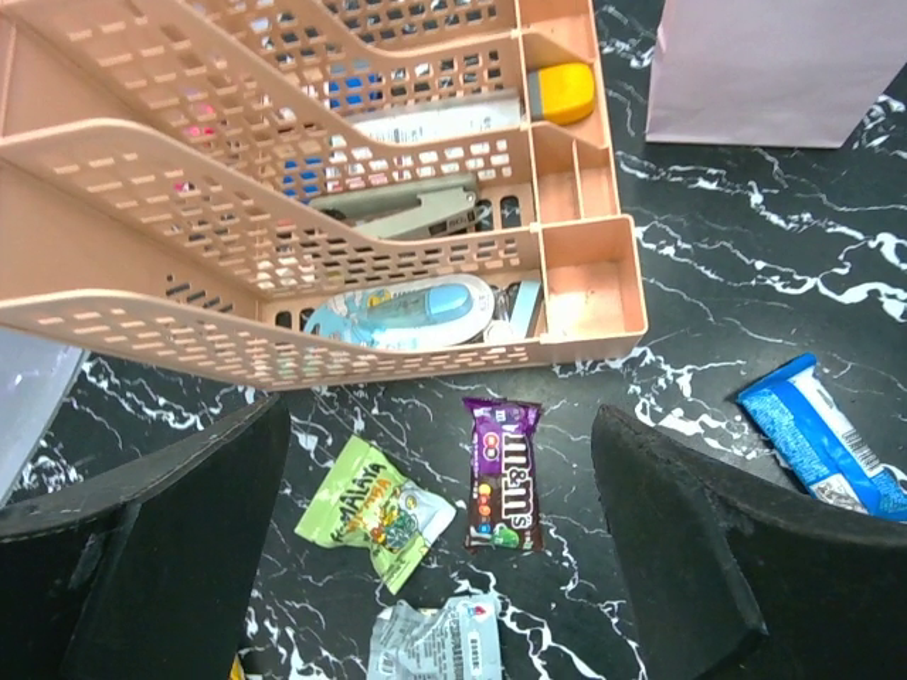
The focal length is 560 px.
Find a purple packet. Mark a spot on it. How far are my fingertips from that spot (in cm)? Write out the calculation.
Where the fingertips would meet: at (436, 414), depth ≈ 14.9 cm
Purple packet: at (502, 473), depth ≈ 42.0 cm
Ahead = object depth − fingertip depth = 42.0 − 14.9 = 27.1 cm
Right of the fingertips ≈ 4.7 cm
Down from the fingertips ≈ 7.9 cm
Total distance = √(ahead² + right² + down²) = √(27.1² + 4.7² + 7.9²) = 28.6 cm
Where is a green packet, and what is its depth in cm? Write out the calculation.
Position in the image: (372, 510)
Edge pixels: (323, 482), (430, 547)
Apparent size = √((430 − 323)² + (547 − 482)²) = 125 px
Actual size ≈ 10.0 cm
Distance = focal length × actual size ÷ apparent size = 560 × 10.0 ÷ 125 = 44.8 cm
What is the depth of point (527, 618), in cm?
41.9
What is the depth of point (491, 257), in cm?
43.6
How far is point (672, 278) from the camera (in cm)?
44.7
